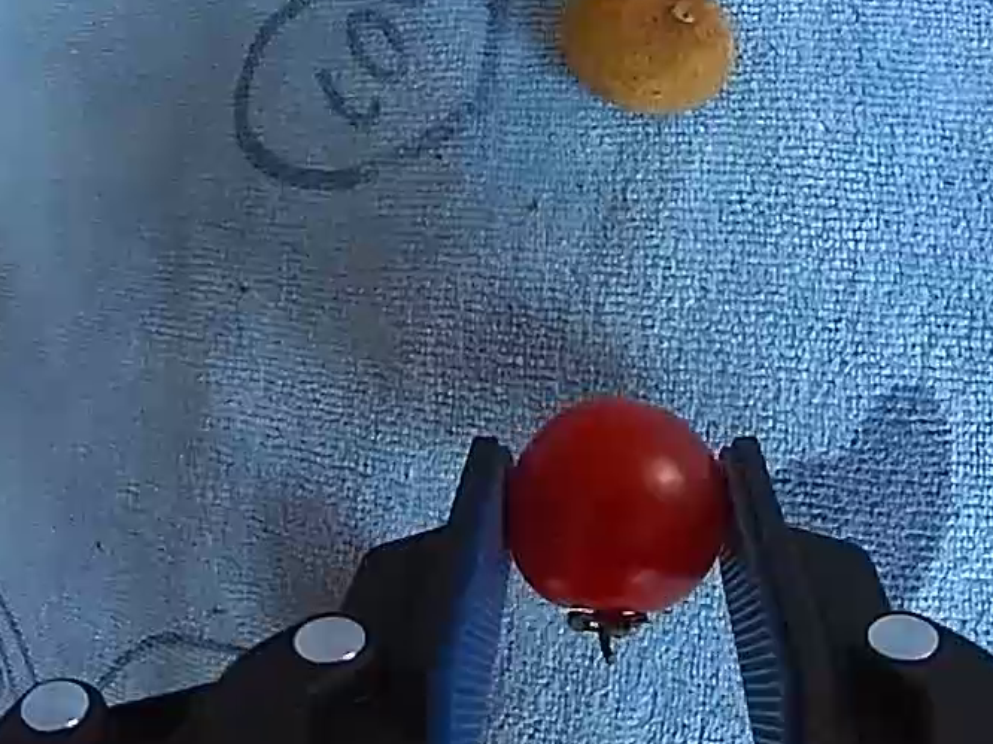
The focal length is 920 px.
(1) Quick check: width of the small red tomato seen at <613, 497>?
Solution: ~3 cm
(2) Which one is farther, camera-wise: the small brown fruit seen at <646, 39> or the small red tomato seen at <613, 497>?
Solution: the small brown fruit
